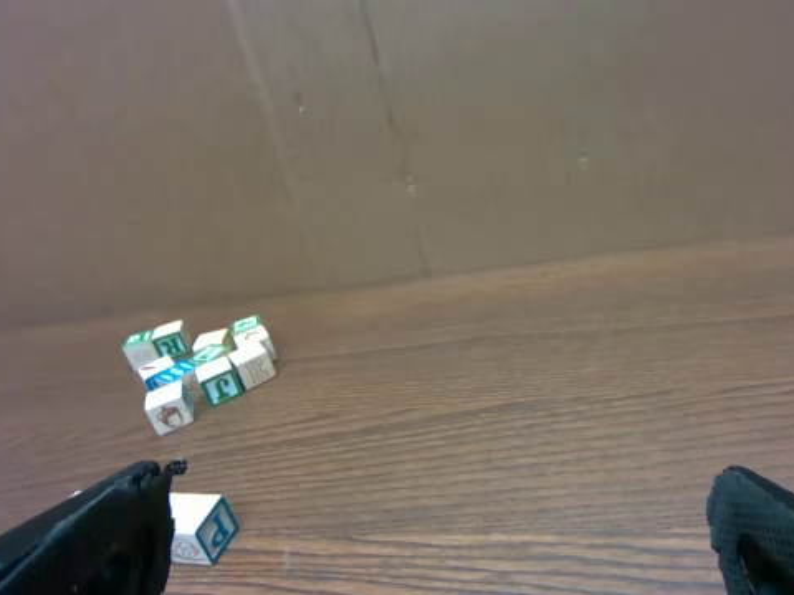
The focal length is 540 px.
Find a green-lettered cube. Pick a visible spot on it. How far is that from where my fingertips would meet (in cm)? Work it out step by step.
Where the fingertips would meet: pixel (452, 492), depth: about 9.5 cm
Green-lettered cube: pixel (217, 374), depth: about 48.0 cm
Forward = object depth - fingertip depth = 48.0 - 9.5 = 38.5 cm
Right of the fingertips: about -21.1 cm
Down from the fingertips: about 3.6 cm
Total distance = sqrt(forward^2 + right^2 + down^2) = sqrt(38.5^2 + (-21.1)^2 + 3.6^2) = 44.1 cm
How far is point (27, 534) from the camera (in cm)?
6.7
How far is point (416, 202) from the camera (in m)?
0.62
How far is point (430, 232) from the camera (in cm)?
63.4
